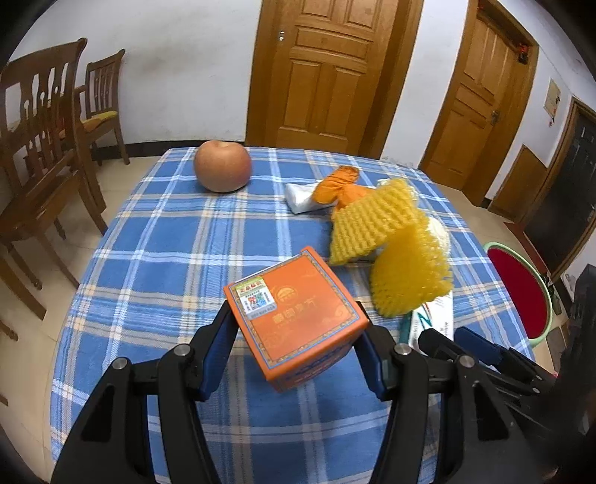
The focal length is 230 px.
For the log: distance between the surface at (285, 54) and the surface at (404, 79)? I'd say 32.5 inches.
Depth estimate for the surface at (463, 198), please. About 72.6 inches.
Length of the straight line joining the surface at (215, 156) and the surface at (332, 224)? Best guess: 6.3 inches.
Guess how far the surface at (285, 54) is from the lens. Around 46.2 inches.
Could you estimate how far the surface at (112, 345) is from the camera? Looks like 5.0 inches.
